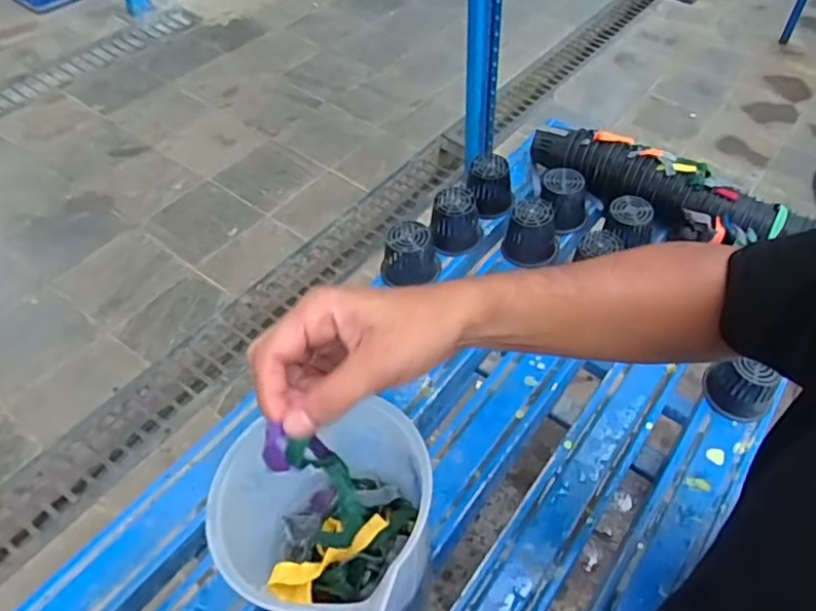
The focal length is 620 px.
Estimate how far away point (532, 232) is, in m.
0.80
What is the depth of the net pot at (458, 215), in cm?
83.5
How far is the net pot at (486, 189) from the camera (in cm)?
87.0
